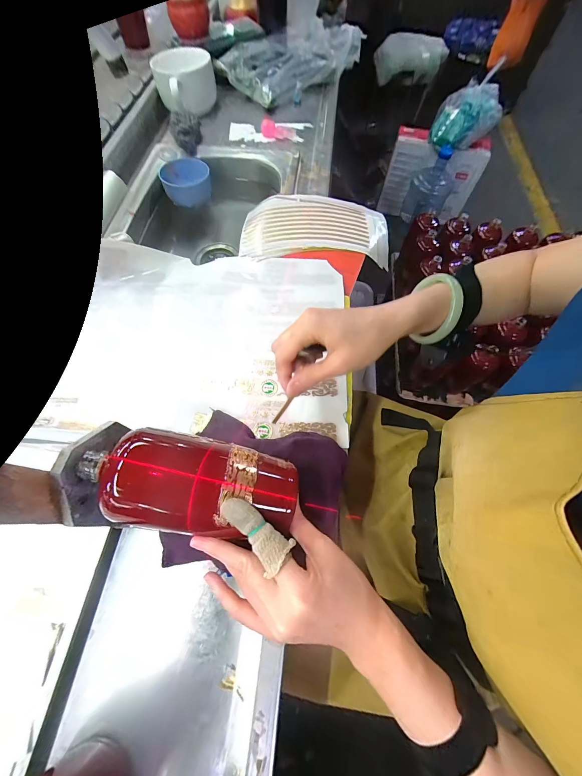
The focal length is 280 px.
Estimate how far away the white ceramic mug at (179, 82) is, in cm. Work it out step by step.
Opposite edges: (196, 47), (196, 116)
Real size ≈ 16.7 cm
Size in pixels = 116 − 47 = 69 px
Depth = focal length × real size / size in pixels = 280 × 16.7 / 69 = 67.8 cm
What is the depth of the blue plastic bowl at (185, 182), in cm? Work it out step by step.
Opposite edges: (160, 180), (211, 180)
Real size ≈ 11.9 cm
Size in pixels = 211 − 160 = 51 px
Depth = focal length × real size / size in pixels = 280 × 11.9 / 51 = 65.3 cm
